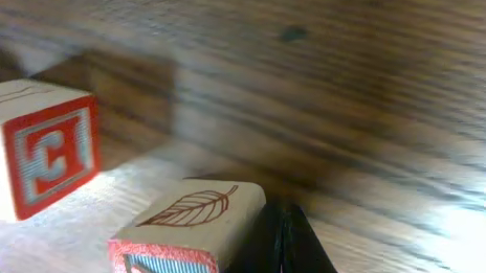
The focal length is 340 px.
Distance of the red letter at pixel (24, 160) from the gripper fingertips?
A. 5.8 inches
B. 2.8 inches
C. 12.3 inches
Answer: B
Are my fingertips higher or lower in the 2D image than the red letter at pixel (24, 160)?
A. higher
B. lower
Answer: B
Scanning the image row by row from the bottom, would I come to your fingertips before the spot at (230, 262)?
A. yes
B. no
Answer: B
